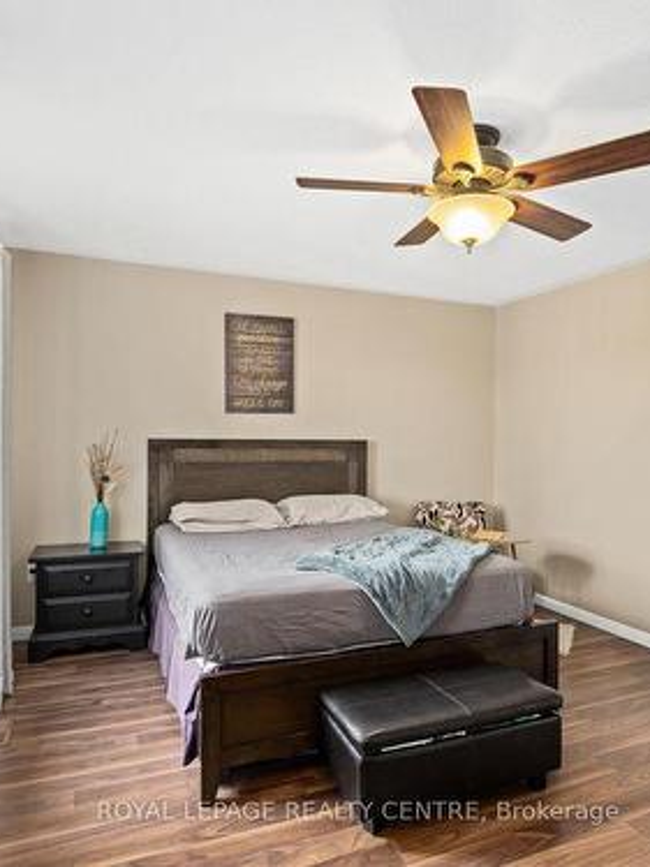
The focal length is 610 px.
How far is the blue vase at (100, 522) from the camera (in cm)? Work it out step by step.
Endpoints: (100, 499), (98, 551)
Actual size ≈ 32.8 cm
Size in the image = √((100 - 98)² + (551 - 499)²) = 52 px
Depth = focal length × actual size / size in the image = 610 × 32.8 / 52 = 384.8 cm
